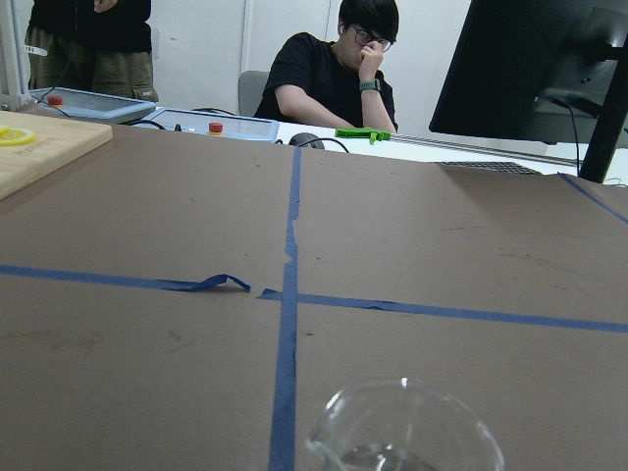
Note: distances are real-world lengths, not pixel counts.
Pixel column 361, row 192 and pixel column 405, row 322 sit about 244 millimetres from each other.
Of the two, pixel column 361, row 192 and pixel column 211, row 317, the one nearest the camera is pixel column 211, row 317.
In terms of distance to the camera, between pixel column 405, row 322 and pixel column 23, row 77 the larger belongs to pixel column 23, row 77.
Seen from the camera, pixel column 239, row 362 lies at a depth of 233 millimetres.
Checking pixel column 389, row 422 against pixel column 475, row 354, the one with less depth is pixel column 389, row 422.
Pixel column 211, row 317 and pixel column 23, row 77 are 522 millimetres apart.
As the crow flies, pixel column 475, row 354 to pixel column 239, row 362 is 137 millimetres.
